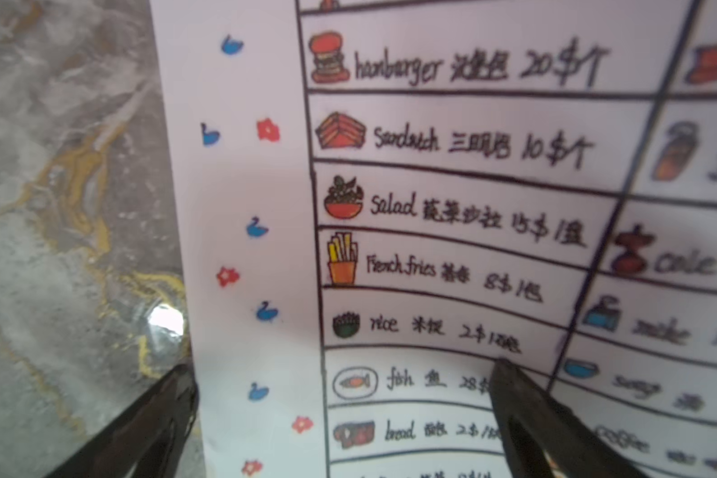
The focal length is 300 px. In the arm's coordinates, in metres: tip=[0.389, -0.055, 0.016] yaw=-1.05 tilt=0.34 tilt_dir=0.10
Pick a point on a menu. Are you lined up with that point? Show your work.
Menu: pixel (474, 130)
Where the gripper would land: (344, 375)
Offset right in the image ≈ 0.030 m
Offset up in the image ≈ 0.070 m
Image right, in the arm's axes = (cos(yaw), sin(yaw)) = (cos(-1.05), sin(-1.05)) = (0.498, -0.867)
Image up, in the arm's axes = (-sin(yaw), cos(yaw)) = (0.867, 0.498)
Move = offset right × image right + offset up × image up = 0.030 × (0.498, -0.867) + 0.070 × (0.867, 0.498) = (0.076, 0.009) m
New position = tip + move = (0.389, -0.055) + (0.076, 0.009) = (0.465, -0.046) m
Length of the move = √(0.076² + 0.009²) = 0.077 m
Lined up (within 0.02 m)? 0.077 ≥ 0.02, so no
